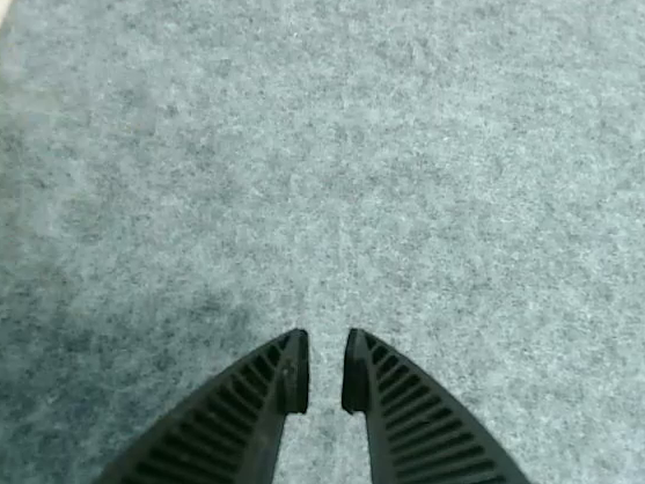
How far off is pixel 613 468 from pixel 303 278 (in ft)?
0.39

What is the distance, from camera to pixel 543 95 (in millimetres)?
231

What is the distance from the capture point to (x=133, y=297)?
0.16 metres

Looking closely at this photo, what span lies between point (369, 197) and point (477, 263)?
0.05m

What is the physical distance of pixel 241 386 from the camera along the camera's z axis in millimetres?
105

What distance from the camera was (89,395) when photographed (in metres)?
0.15

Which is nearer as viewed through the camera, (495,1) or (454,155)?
(454,155)

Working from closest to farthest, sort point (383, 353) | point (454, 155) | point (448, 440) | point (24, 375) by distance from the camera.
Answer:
point (448, 440) < point (383, 353) < point (24, 375) < point (454, 155)

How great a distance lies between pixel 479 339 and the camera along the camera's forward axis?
0.17 metres

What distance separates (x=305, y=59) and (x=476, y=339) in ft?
0.41

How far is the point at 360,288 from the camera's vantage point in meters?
0.17

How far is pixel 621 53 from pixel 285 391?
0.808 feet

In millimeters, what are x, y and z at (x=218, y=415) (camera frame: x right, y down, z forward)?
(-19, 32, 97)

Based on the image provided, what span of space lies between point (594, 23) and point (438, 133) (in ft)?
0.41

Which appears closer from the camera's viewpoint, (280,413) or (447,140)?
(280,413)

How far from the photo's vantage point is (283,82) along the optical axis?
20.3cm

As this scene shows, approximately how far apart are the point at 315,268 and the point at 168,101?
0.263 feet

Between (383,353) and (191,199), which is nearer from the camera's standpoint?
(383,353)

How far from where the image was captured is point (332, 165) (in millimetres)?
192

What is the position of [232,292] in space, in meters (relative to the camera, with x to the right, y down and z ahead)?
(-0.028, 0.016, 0.165)

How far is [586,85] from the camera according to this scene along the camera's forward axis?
9.43 inches

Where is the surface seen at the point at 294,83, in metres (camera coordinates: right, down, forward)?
(-0.011, -0.061, 0.204)

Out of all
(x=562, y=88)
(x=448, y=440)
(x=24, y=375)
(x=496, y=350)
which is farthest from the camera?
(x=562, y=88)
